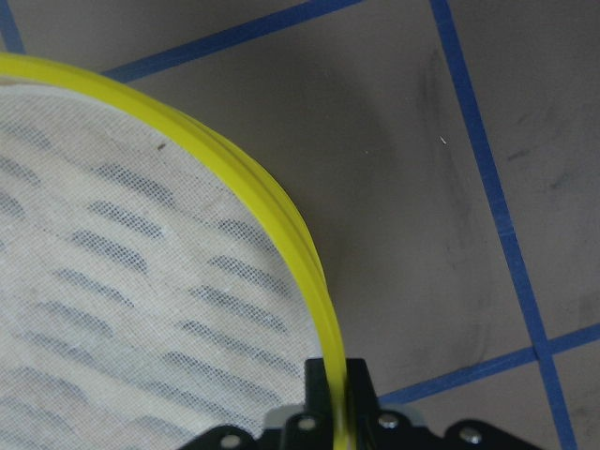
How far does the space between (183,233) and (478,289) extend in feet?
0.61

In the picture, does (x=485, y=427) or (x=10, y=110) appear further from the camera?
(x=10, y=110)

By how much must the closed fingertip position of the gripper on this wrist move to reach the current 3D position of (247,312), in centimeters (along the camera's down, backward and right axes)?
(-2.5, -1.0, -3.4)

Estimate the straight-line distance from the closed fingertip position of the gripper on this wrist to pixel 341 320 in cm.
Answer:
10.7

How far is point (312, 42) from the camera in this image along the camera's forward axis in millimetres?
251

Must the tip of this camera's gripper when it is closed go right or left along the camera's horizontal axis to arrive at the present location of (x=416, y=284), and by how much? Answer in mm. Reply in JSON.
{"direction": "right", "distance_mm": 57}

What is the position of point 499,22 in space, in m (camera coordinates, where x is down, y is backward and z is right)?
(-0.116, -0.251, 0.113)

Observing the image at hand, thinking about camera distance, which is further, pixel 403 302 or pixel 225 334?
pixel 403 302

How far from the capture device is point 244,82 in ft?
0.83

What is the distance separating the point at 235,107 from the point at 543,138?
0.18 metres

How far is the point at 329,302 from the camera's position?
0.460 ft

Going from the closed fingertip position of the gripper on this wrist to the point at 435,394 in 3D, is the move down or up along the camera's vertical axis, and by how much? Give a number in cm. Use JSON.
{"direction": "down", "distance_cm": 4.7}

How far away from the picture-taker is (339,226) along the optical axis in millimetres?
261

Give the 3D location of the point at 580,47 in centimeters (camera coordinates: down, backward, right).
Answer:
(-10.3, -25.3, 16.2)

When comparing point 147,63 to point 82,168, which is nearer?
point 82,168

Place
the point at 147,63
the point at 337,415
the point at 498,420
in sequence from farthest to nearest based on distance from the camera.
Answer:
1. the point at 498,420
2. the point at 147,63
3. the point at 337,415

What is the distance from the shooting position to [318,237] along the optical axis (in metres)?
0.26

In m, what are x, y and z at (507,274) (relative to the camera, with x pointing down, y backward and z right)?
(0.032, -0.264, 0.123)

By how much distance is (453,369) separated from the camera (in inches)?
10.58

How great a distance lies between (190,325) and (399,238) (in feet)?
0.46

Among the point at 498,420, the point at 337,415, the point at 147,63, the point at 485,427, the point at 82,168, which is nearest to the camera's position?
the point at 485,427

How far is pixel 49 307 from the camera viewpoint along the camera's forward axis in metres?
0.17

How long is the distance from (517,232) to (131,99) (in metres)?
0.23

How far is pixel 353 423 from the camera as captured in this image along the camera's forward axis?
135 mm

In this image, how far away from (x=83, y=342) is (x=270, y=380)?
0.246 feet

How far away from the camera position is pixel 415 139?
25.7cm

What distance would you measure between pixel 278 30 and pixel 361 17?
0.05m
